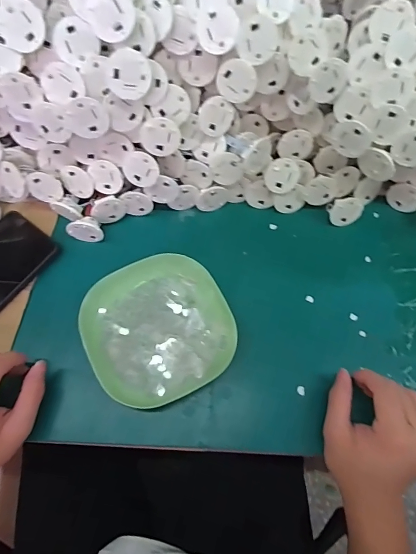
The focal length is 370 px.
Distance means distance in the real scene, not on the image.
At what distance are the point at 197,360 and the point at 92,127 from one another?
0.807 feet

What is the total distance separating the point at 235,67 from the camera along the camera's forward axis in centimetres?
35.6

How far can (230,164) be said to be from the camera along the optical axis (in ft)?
1.360

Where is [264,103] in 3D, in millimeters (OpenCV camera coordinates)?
(61, -187, 405)

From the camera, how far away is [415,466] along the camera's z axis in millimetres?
311

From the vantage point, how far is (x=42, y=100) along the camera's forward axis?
13.56 inches

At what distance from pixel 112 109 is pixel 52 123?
0.198 ft

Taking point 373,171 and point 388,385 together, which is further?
point 373,171

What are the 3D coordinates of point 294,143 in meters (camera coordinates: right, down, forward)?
(0.096, -0.149, 0.419)

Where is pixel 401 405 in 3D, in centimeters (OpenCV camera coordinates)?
(16.7, 11.1, 32.4)

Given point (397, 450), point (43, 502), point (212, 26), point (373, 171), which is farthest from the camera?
point (43, 502)

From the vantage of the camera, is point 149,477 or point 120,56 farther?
point 149,477

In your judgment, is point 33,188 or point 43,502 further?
point 43,502

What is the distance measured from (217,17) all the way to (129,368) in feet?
1.108

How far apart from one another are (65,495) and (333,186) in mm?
585

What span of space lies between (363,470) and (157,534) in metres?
0.409

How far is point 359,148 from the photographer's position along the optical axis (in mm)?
372

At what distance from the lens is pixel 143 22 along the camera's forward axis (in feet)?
1.069

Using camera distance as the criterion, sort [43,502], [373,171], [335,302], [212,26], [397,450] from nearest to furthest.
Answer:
[397,450], [212,26], [373,171], [335,302], [43,502]

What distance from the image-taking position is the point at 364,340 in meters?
0.401

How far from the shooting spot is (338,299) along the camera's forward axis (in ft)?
1.415

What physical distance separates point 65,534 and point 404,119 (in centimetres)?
68.6

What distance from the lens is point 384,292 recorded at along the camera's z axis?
0.425m
